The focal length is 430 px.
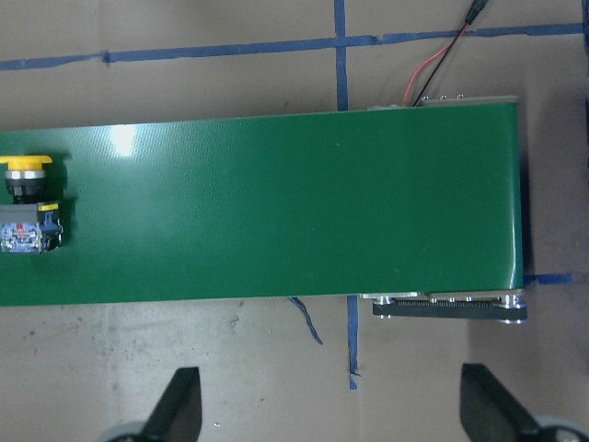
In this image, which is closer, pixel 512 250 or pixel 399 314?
pixel 512 250

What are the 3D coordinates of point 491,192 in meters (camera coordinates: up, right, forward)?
(0.023, 0.161, 0.352)

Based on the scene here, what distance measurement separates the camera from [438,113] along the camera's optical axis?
13.73 inches

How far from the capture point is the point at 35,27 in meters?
0.434

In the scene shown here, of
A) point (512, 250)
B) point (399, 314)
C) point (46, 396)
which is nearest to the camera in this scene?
point (512, 250)

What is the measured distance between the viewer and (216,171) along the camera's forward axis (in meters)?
0.360

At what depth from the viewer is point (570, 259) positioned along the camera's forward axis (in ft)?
1.366

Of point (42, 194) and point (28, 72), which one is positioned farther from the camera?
point (28, 72)

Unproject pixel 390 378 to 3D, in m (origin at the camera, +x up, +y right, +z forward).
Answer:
(-0.157, 0.094, 0.429)

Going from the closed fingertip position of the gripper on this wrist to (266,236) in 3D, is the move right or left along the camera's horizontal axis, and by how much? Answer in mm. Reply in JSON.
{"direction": "left", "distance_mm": 37}

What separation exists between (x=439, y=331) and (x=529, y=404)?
11.6cm

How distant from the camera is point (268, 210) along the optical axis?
1.179ft

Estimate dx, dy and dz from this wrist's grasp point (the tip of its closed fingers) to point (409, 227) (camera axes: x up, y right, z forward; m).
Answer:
(0.052, 0.082, 0.195)

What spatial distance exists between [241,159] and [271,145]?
0.028 metres

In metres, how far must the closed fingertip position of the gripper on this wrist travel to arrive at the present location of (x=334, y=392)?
0.297

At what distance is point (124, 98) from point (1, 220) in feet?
0.538

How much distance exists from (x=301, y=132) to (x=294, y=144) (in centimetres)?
1.2

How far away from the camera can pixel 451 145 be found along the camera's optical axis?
1.150ft

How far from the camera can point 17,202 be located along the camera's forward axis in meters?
0.355

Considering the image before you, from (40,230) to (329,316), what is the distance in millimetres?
270

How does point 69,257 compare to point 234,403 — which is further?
point 234,403

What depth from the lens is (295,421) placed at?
435mm

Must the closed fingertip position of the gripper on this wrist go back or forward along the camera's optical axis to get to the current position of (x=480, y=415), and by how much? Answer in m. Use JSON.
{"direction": "back", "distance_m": 0.032}

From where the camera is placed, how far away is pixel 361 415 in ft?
1.416

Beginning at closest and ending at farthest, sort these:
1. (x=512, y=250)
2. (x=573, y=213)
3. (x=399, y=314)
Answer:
(x=512, y=250)
(x=399, y=314)
(x=573, y=213)

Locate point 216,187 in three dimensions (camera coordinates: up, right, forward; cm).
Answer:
(2.8, -6.7, 36.1)

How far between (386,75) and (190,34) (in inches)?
7.79
